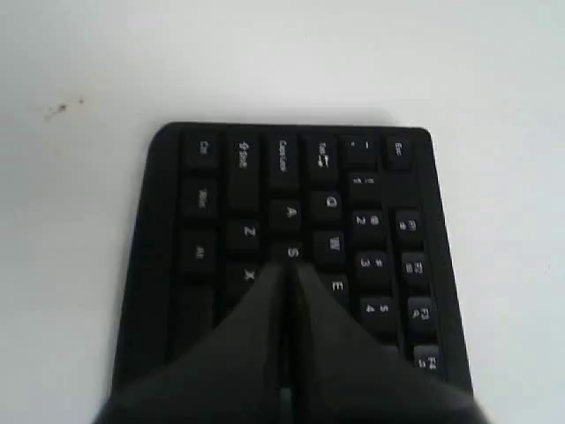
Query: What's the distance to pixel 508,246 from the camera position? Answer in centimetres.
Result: 23 centimetres.
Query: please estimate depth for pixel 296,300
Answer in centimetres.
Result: 9 centimetres.
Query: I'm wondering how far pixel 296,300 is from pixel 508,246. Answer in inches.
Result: 7 inches.
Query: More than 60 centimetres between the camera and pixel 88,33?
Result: No.
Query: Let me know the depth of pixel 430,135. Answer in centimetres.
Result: 22 centimetres.
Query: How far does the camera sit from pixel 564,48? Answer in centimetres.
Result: 28 centimetres.
